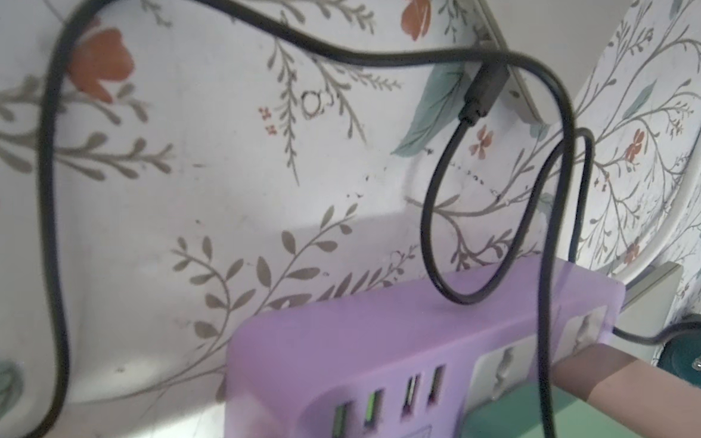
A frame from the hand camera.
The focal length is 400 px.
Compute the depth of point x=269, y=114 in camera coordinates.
Maybe 86 mm.
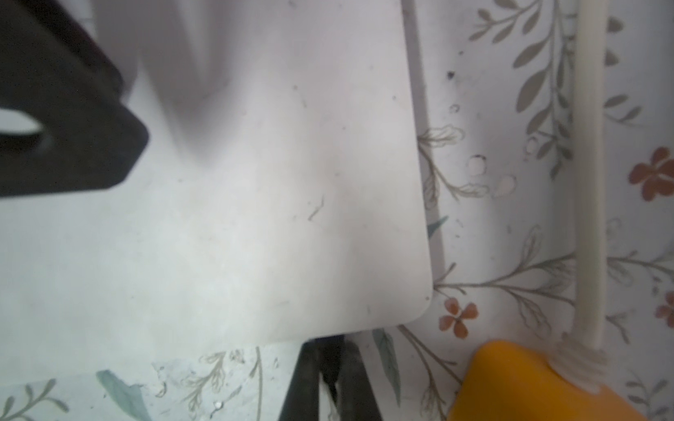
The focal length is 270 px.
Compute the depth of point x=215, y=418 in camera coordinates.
Maybe 103 mm.
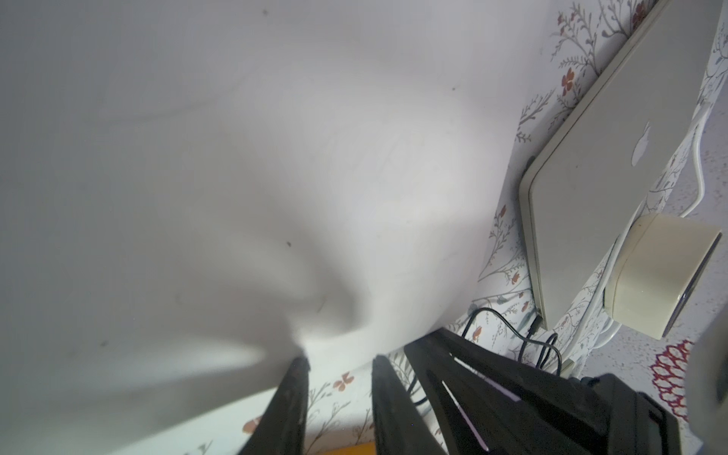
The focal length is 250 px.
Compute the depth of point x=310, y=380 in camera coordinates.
Maybe 100 mm.
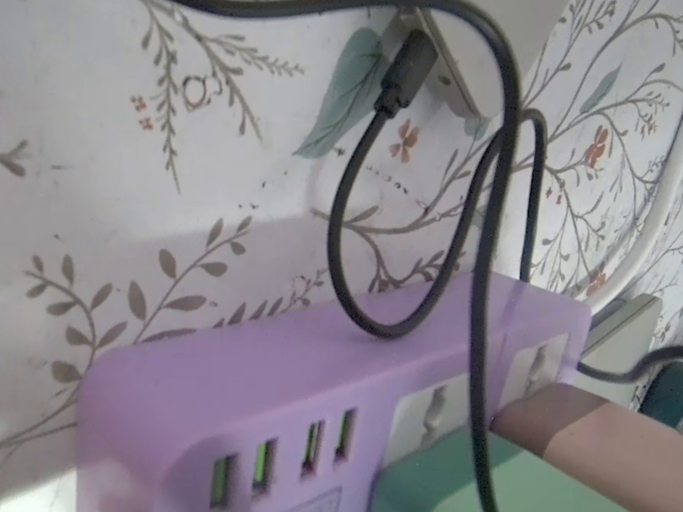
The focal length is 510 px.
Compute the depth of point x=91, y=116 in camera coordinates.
Maybe 78 mm.
